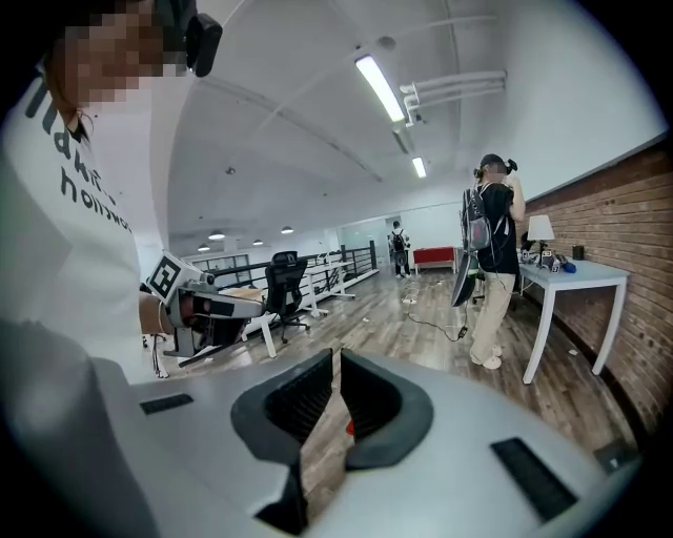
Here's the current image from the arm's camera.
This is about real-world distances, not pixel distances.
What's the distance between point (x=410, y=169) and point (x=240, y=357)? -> Around 19.7 feet
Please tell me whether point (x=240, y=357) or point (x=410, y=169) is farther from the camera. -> Point (x=410, y=169)
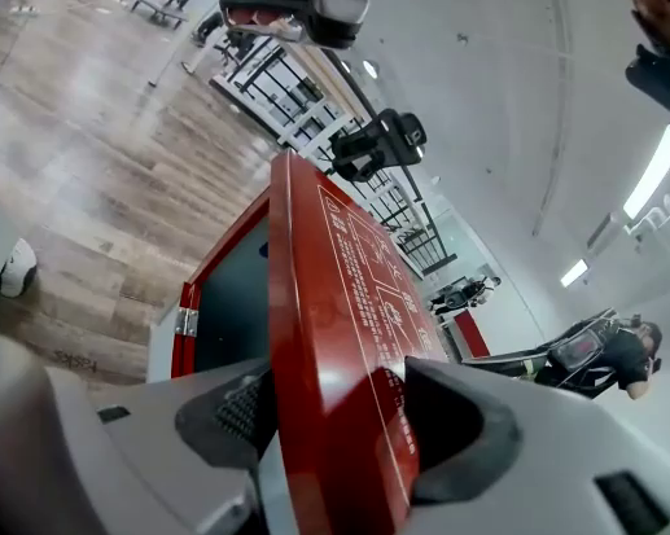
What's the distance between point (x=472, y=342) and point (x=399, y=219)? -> Around 10.1 feet
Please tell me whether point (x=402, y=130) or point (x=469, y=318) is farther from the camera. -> Point (x=469, y=318)
